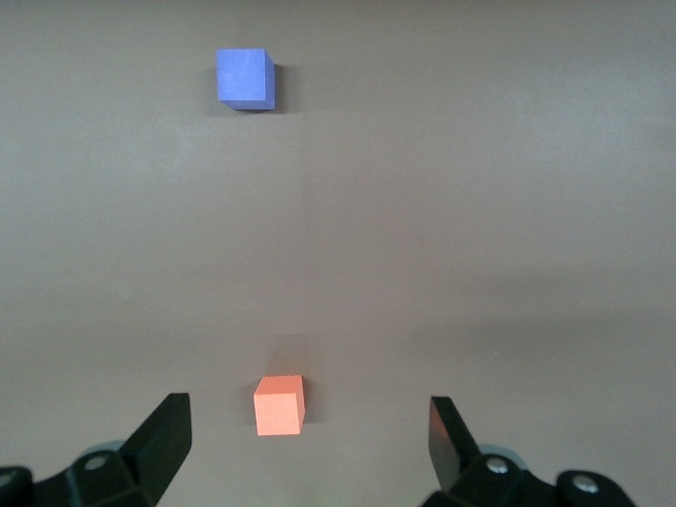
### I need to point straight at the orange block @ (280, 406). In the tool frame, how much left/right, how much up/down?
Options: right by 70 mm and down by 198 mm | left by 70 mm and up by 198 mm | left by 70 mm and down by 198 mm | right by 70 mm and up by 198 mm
left by 70 mm and down by 198 mm

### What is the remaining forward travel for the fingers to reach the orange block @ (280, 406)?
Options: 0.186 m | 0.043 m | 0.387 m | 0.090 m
0.387 m

